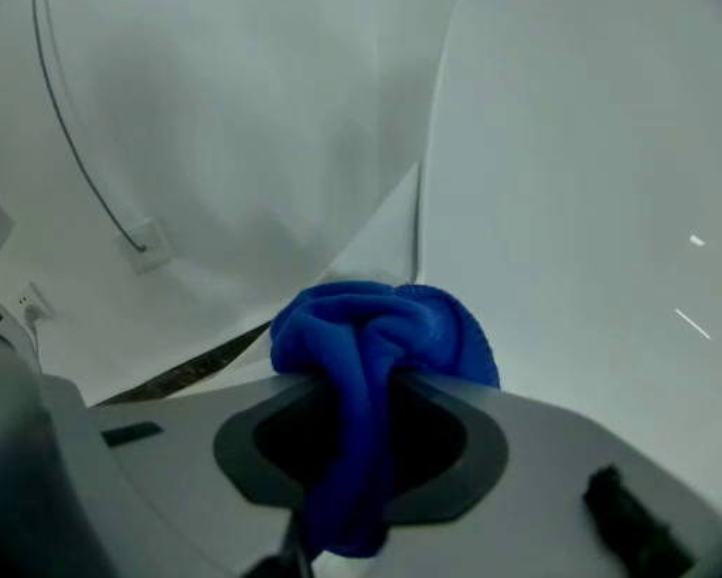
Prompt: Let me know how far beyond the cloth at pixel (381, 323) the point at (255, 218) sits along the viewing direction.
Response: 332 millimetres.

Prompt: please estimate depth for the point at (357, 367)
Response: 93 millimetres.

Prompt: Find the distance between the point at (296, 174) and the camera.
Response: 430 millimetres.

Prompt: Given 50 millimetres, is the point at (402, 206) nearer the camera than that? Yes or no?
Response: No.

Prompt: Quick one: depth of the point at (473, 135)?
Response: 83 millimetres.

Prompt: Estimate the camera's range to the point at (348, 211).
Response: 581 millimetres.

